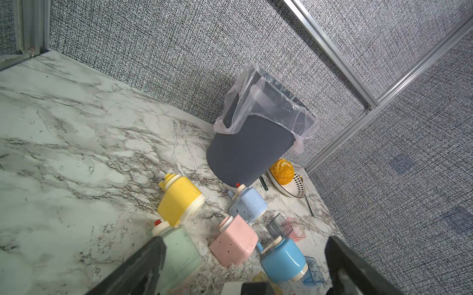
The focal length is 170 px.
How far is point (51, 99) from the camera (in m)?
0.336
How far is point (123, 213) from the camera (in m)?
0.282
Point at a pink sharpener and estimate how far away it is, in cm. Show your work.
Pixel: (232, 247)
Edges: (216, 256), (249, 226)
Size in the image = sqrt((249 - 216)^2 + (256 - 226)^2) = 45 px
True size: about 8.4 cm
Depth = focal length * true size / size in the image = 170 * 8.4 / 45 = 31.7 cm
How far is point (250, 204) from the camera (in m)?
0.379
